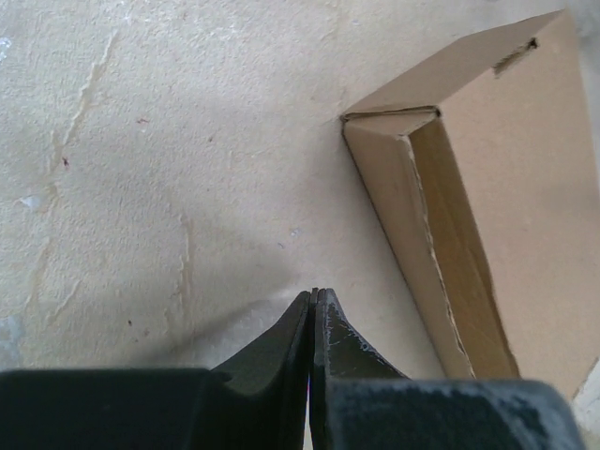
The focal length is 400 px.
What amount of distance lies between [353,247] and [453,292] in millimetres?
46

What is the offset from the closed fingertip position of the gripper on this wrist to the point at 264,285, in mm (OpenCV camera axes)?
(-20, -2, 9)

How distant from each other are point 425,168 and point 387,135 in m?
0.017

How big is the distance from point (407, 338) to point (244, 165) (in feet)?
0.399

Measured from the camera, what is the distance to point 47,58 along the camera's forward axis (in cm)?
11.6

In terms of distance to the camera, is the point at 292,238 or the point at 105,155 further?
the point at 292,238

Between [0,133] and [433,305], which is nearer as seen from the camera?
[0,133]

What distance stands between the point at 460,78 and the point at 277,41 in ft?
0.217

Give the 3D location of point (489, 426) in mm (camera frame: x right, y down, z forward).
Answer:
(15, 16, 30)

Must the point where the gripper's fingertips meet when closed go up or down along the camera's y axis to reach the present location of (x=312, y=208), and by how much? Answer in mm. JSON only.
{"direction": "up", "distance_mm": 32}

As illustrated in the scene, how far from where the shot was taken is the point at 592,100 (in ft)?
0.876

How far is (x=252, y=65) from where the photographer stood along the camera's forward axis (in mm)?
143

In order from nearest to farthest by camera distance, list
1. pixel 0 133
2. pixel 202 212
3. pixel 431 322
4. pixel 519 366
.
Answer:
pixel 0 133 → pixel 202 212 → pixel 519 366 → pixel 431 322

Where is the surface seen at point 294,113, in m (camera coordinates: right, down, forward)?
(-0.002, -0.042, 0.154)

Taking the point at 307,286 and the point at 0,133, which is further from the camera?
the point at 307,286

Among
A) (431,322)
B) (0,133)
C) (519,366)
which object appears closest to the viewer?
(0,133)

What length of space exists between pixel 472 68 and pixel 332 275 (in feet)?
0.317

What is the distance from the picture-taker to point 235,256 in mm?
150

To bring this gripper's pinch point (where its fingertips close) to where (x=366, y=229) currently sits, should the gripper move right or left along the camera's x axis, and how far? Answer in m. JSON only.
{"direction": "right", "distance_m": 0.023}

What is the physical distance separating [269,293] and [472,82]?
105 millimetres

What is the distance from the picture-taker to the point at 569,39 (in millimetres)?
151

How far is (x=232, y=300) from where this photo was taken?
151 mm

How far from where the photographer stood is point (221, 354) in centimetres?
15.2

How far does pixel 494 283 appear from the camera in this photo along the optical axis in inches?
5.72

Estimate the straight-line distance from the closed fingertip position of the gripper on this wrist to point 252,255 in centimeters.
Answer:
2.8

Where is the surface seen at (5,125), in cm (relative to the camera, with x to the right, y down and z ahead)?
(-7.7, -2.6, 11.3)

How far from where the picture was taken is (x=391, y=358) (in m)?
0.197
